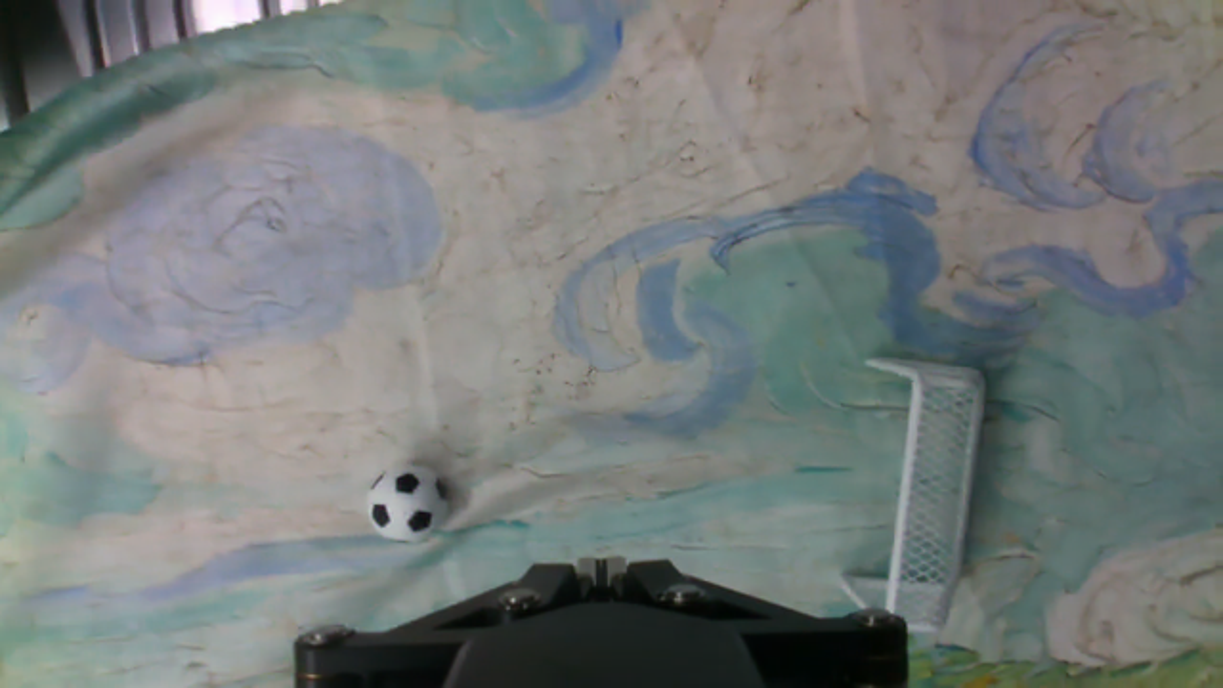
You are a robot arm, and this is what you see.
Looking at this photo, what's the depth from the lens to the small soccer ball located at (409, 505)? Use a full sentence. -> The camera sees the small soccer ball located at (409, 505) at a depth of 37.7 cm.
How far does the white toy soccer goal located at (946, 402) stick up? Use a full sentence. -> As it sits, the white toy soccer goal located at (946, 402) is 6.4 cm tall.
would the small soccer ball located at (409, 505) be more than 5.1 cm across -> No
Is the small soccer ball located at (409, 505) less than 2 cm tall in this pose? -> No
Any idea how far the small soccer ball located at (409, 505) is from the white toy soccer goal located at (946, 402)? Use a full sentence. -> The vector from the small soccer ball located at (409, 505) to the white toy soccer goal located at (946, 402) has a length of 23.5 cm.
